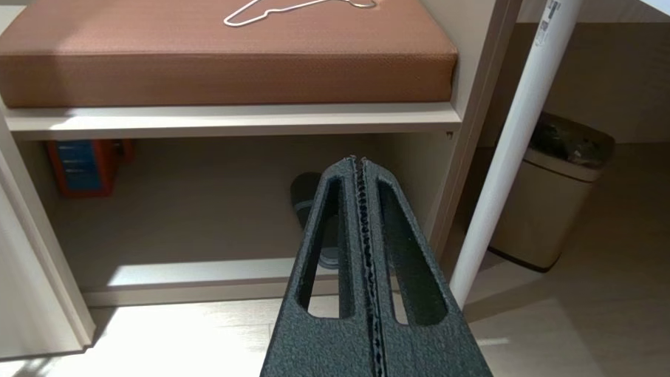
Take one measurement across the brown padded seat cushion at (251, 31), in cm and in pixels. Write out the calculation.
True span ≈ 67.0 cm
Edges: (2, 35), (440, 28)
Span in the image = √((440 - 2)² + (35 - 28)²) = 438 px
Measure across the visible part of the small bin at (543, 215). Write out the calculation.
True span ≈ 32.8 cm
Edges: (523, 266), (580, 124)
Span in the image = √((580 - 523)² + (266 - 124)²) = 153 px
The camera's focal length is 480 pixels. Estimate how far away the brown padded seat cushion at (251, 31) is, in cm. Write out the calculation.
Distance = focal length · true span / span in the image = 480 · 67.0 / 438 = 73.4 cm
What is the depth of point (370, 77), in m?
0.738
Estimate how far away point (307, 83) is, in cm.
73.5
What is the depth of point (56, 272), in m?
0.748
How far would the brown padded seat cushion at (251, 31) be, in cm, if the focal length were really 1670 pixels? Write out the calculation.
Distance = focal length · true span / span in the image = 1670 · 67.0 / 438 = 255.5 cm
